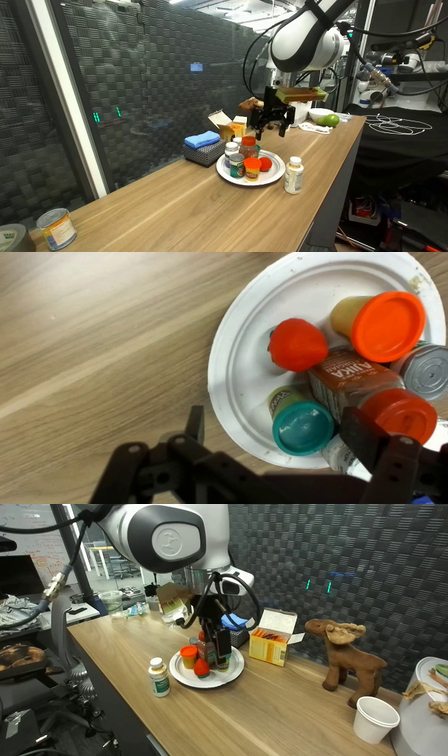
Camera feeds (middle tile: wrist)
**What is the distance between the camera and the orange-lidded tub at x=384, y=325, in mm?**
~187 mm

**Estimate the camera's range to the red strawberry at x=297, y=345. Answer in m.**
~0.182 m

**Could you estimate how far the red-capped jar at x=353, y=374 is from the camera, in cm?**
~18.7 cm

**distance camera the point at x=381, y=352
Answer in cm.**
~19.3 cm

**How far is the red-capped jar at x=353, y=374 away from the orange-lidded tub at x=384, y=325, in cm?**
~4.2 cm

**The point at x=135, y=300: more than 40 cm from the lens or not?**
no

